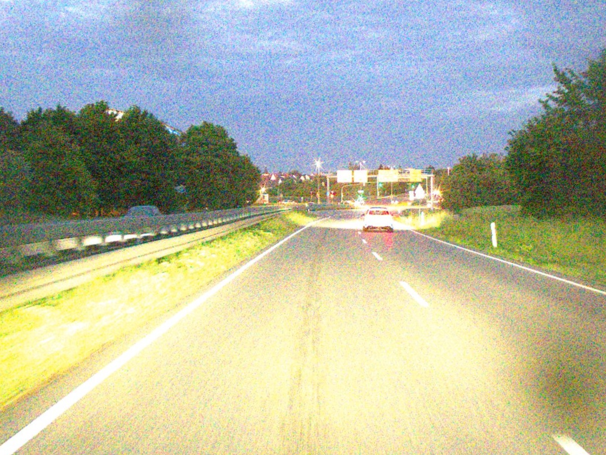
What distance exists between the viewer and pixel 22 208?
72.9 m

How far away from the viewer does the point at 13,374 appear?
6851 mm

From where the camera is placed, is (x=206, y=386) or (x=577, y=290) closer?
(x=206, y=386)

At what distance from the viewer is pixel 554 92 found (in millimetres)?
49227

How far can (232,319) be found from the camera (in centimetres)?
1171

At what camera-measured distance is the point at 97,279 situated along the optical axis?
35.4 feet

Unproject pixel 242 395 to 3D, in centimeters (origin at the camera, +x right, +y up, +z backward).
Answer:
(-48, -128, -704)

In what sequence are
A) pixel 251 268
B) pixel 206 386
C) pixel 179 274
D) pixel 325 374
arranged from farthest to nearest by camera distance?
pixel 251 268 → pixel 179 274 → pixel 325 374 → pixel 206 386

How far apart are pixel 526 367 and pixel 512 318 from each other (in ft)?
12.0

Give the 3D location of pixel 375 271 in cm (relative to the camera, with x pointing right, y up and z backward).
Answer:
(167, -97, -2011)

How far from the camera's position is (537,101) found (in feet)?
162

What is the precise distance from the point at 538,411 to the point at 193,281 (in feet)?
31.4

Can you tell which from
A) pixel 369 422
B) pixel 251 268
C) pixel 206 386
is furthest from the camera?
pixel 251 268

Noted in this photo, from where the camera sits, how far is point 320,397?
693 cm

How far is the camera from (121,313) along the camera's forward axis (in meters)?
10.4

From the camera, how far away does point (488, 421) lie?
20.7 ft

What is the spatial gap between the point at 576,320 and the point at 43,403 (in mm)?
7626

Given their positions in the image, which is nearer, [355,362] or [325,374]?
[325,374]

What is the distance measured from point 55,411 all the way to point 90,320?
2.99 m

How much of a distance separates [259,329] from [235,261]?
38.5ft

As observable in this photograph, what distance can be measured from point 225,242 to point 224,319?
11629 mm

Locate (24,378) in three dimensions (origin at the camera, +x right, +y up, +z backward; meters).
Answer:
(-2.16, -1.11, -6.91)

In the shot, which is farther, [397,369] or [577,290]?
[577,290]
